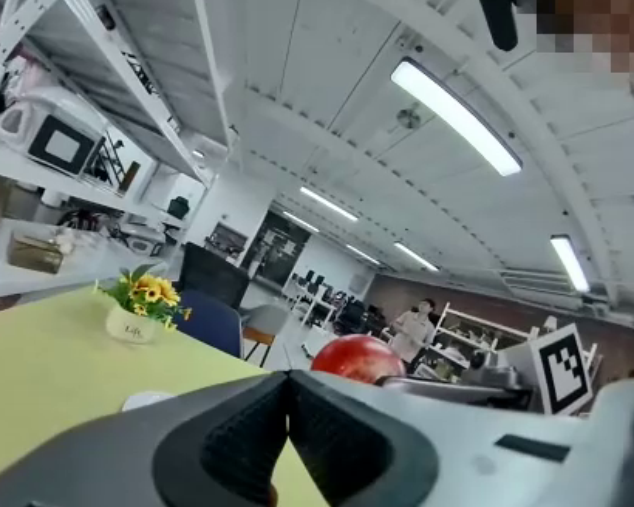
* **the red apple near (x=359, y=360)–the spot at (x=382, y=238) distance (m):** 4.78
* **the spot at (x=92, y=410)–the spot at (x=107, y=231) distance (m):** 1.86
* **the spot at (x=286, y=48)–the spot at (x=452, y=368) distance (m):** 4.92
* **the spot at (x=283, y=204)–the spot at (x=257, y=74) distance (m):** 2.75
* **the red apple near (x=359, y=360) depth estimate (m):** 0.17
* **the spot at (x=452, y=368) distance from lens (m):** 3.55
* **the spot at (x=92, y=410) camera range (m):** 0.22
* **the spot at (x=107, y=231) camera depth (m):** 1.43
